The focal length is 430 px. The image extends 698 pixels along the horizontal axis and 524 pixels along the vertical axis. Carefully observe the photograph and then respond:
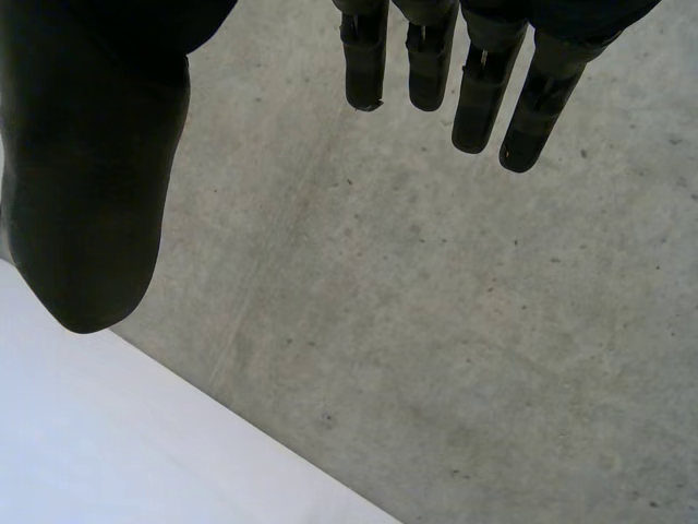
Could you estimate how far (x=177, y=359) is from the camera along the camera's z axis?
755 mm

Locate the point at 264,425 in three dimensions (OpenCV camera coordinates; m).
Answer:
(-0.133, 0.275, 0.707)

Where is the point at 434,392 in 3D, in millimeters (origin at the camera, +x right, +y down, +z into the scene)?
(133, 199, 638)

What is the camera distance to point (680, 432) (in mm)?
553

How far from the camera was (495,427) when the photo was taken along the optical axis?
612 mm

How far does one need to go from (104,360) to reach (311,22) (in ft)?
2.122

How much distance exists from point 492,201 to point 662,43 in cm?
30.4

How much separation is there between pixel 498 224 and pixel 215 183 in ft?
1.552

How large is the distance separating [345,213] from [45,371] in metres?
0.483

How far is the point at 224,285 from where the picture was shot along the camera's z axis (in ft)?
2.417

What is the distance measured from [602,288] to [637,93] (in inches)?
10.71

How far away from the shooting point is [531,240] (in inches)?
24.03

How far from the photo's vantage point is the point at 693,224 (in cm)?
55.9

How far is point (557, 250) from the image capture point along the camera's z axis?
601 millimetres

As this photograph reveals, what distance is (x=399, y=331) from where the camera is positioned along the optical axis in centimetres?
65.5

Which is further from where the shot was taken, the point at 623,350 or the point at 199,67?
the point at 199,67

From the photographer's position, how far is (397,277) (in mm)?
659

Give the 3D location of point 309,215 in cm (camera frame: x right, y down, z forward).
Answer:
(-5.8, -6.9, 70.1)

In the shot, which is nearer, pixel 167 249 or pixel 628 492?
pixel 628 492

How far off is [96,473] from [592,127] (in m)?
0.759
